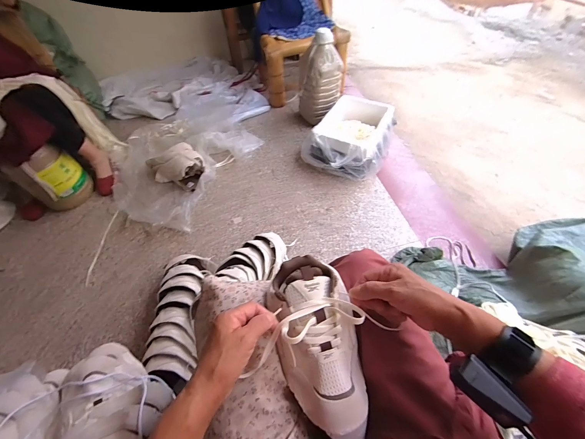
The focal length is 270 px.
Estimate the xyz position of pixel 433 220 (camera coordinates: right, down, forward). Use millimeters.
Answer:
(540, 2, 1016)

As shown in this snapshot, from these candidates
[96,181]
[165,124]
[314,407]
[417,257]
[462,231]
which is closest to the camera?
[314,407]

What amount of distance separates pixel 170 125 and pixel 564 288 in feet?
5.230

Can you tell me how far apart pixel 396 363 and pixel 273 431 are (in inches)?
6.99

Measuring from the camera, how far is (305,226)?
1.009 metres

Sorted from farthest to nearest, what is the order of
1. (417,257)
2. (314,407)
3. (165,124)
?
1. (165,124)
2. (417,257)
3. (314,407)

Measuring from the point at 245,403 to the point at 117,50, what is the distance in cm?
261.0

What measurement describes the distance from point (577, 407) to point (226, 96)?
164.4 cm

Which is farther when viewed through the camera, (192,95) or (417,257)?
(192,95)

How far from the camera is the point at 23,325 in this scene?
0.804m

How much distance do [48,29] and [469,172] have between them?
210.0 cm

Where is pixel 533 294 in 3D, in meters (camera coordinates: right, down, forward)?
(0.641, 0.200, 0.707)

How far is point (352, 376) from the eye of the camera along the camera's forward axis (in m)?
0.341

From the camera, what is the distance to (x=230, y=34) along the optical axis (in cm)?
161.3

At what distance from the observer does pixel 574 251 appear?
718 mm

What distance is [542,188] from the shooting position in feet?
3.994

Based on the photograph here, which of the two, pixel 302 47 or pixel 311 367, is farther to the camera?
pixel 302 47

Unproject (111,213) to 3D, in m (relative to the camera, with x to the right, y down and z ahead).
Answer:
(-0.727, -0.024, 1.068)

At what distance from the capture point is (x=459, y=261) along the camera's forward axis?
0.901 metres

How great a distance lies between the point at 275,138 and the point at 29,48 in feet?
3.282

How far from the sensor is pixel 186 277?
0.775m

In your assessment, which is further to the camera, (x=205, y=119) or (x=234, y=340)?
(x=205, y=119)

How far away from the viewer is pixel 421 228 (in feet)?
3.266
